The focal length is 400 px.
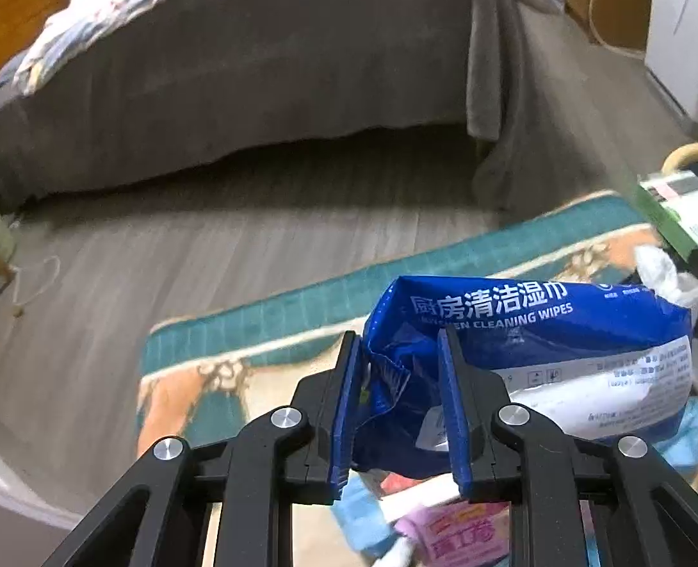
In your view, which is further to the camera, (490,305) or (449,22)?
(449,22)

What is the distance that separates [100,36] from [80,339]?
66.9 centimetres

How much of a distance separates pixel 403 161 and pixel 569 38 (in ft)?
3.326

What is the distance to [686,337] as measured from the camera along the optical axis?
10.4 cm

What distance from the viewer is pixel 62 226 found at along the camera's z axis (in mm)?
1043

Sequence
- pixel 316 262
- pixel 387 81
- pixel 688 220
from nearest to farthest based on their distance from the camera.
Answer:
pixel 688 220, pixel 387 81, pixel 316 262

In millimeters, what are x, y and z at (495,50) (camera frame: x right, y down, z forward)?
(208, -340, 476)

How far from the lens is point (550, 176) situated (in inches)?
27.37

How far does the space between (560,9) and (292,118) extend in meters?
0.529

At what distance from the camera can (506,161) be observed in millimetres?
630

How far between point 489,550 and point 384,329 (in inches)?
6.83

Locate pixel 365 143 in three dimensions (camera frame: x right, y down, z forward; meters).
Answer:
(0.034, -0.330, 0.890)

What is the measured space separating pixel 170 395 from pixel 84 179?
101.4 cm

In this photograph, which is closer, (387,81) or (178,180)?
(387,81)

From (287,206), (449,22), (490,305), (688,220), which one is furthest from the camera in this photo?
(287,206)

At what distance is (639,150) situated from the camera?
68.0 cm

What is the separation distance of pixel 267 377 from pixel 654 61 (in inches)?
50.54

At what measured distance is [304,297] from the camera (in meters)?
0.343

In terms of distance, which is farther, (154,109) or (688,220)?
(154,109)

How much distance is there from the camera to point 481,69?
0.492 meters

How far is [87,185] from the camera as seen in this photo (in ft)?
3.284

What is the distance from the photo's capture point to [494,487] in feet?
0.210

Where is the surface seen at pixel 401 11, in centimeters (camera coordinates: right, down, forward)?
(6.8, -40.9, 49.1)
